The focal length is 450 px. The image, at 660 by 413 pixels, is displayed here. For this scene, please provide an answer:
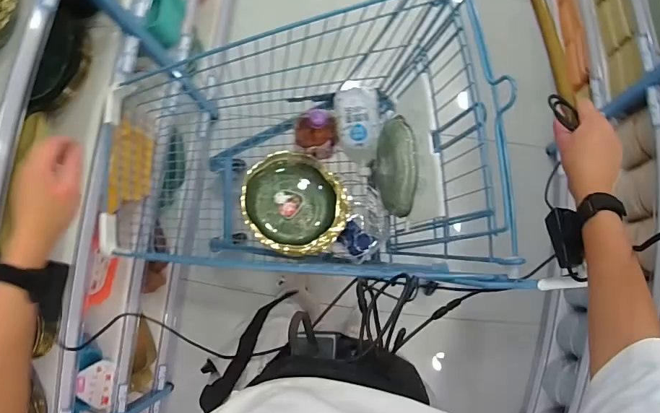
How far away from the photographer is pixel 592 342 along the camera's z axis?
365 mm

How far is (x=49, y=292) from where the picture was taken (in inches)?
15.77

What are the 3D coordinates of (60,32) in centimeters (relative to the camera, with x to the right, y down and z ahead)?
(-53.7, -35.5, 73.2)

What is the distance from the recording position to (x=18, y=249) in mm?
362

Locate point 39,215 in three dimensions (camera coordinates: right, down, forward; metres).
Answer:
(-0.295, 0.015, 0.386)

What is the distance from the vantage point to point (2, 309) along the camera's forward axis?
1.082ft

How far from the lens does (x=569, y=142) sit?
0.50 m

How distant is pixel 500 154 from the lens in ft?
1.91

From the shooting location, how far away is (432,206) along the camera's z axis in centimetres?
76.7

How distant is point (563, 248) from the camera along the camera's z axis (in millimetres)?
471

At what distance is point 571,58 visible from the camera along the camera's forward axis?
1265mm

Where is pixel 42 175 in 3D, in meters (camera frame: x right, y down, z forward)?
(-0.300, -0.029, 0.396)
